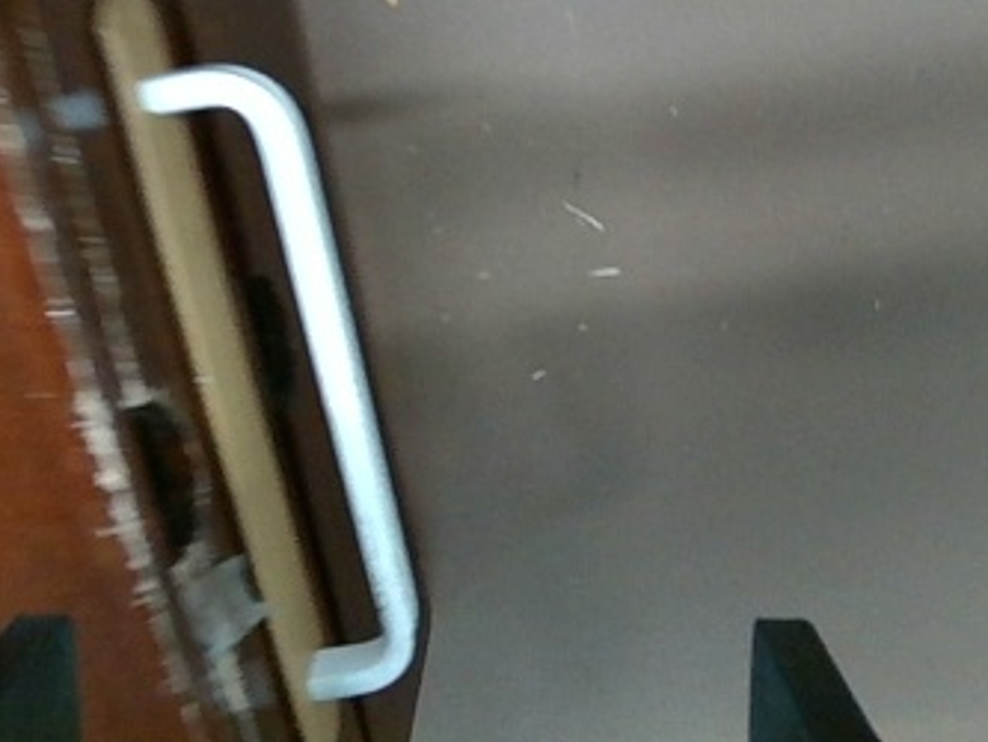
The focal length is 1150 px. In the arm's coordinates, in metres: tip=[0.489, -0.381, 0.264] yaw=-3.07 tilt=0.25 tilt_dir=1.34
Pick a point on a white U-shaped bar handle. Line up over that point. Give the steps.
White U-shaped bar handle: pixel (336, 363)
Spot straight below the gripper: (507, 165)
Error right in the image ≈ -0.031 m
Error up in the image ≈ -0.002 m
Image right, in the arm's axes = (cos(yaw), sin(yaw)) = (cos(-3.07), sin(-3.07)) = (-0.997, -0.072)
Image up, in the arm's axes = (-sin(yaw), cos(yaw)) = (0.072, -0.997)
Move = error right × image right + error up × image up = -0.031 × (-0.997, -0.072) + (-0.002) × (0.072, -0.997) = (0.031, 0.004) m
New position = tip + move = (0.489, -0.381) + (0.031, 0.004) = (0.520, -0.377) m
Distance to move = √(0.031² + 0.004²) = 0.031 m
Lined up to begin with (within 0.02 m)? 0.031 ≥ 0.02, so no
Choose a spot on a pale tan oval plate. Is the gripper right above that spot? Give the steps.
Pale tan oval plate: pixel (215, 369)
Spot straight below the gripper: (507, 165)
Error right in the image ≈ -0.059 m
Error up in the image ≈ -0.002 m
Image right, in the arm's axes = (cos(yaw), sin(yaw)) = (cos(-3.07), sin(-3.07)) = (-0.997, -0.072)
Image up, in the arm's axes = (-sin(yaw), cos(yaw)) = (0.072, -0.997)
Move = error right × image right + error up × image up = -0.059 × (-0.997, -0.072) + (-0.002) × (0.072, -0.997) = (0.059, 0.006) m
New position = tip + move = (0.489, -0.381) + (0.059, 0.006) = (0.548, -0.375) m
Distance to move = √(0.059² + 0.006²) = 0.059 m
Lined up (within 0.02 m)? 0.059 ≥ 0.02, so no
